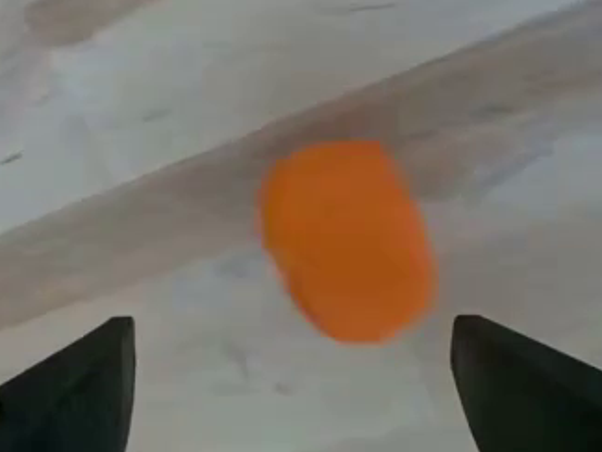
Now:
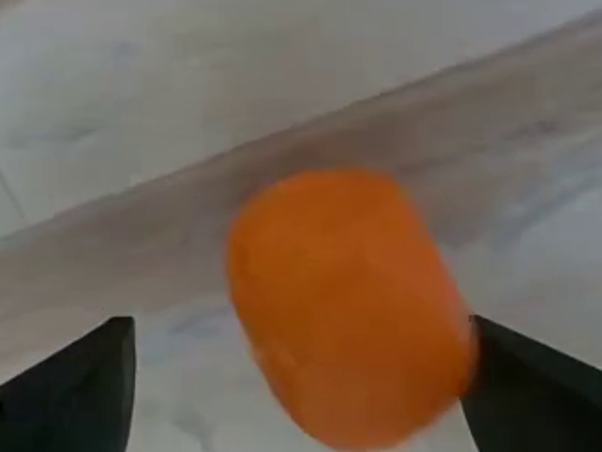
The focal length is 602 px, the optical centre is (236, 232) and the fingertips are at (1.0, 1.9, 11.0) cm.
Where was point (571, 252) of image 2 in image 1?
[528, 208]
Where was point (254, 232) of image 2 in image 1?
[278, 193]
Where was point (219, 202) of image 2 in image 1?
[256, 167]
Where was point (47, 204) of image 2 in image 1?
[131, 170]
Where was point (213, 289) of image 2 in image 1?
[252, 237]
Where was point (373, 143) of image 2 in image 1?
[365, 122]
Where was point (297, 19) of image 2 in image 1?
[311, 31]
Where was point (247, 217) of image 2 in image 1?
[272, 181]
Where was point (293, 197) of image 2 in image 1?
[306, 165]
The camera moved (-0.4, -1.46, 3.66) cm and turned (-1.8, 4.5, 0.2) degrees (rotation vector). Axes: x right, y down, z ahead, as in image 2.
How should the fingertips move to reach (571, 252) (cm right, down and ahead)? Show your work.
Match in image 1: (528, 208)
Lens distortion: small
Corrected for the turn = (528, 208) rotated by (1.8, -4.5, -0.2) degrees = (472, 189)
Shift in x = 472 - 571 = -99 px
Pixels from centre = 472 - 236 = 236 px
Depth = (focal length · move right - pixels from centre · move ahead) / shift = (602 · (-0.4) - 236 · 3.66) / (-99) = (-240.8 - 863.76) / (-99) = -1104.56 / (-99) = 11.2 cm
Right of the camera = (x - centre x) · depth / focal length = (571 - 236) · 11.2 / 602 = 6.2 cm
Down from the camera = (y - centre y) · depth / focal length = (252 - 232) · 11.2 / 602 = 0.4 cm
Offset = (right, down, depth) - fingertips = (6.2, 0.4, 11.2) - (1.0, 1.9, 11.0) = (5.2, -1.5, 0.2) cm
Would the fingertips close on that exact spot? no
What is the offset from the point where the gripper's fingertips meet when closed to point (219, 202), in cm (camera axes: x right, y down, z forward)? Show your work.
Match in image 1: (256, 167)
Lens distortion: small
Corrected for the turn = (256, 167) rotated by (1.8, -4.5, -0.2) degrees = (208, 148)
Shift in y = 148 - 202 = -54 px
Pixels from centre = 148 - 232 = -84 px
Depth = (focal length · move down - pixels from centre · move ahead) / shift = (602 · (-1.46) - (-84) · 3.66) / (-54) = (-878.92 - (-307.44)) / (-54) = -571.48 / (-54) = 10.6 cm
Right of the camera = (x - centre x) · depth / focal length = (219 - 236) · 10.6 / 602 = -0.3 cm
Down from the camera = (y - centre y) · depth / focal length = (202 - 232) · 10.6 / 602 = -0.5 cm
Offset = (right, down, depth) - fingertips = (-0.3, -0.5, 10.6) - (1.0, 1.9, 11.0) = (-1.3, -2.4, -0.4) cm
Would the fingertips close on that exact spot? no
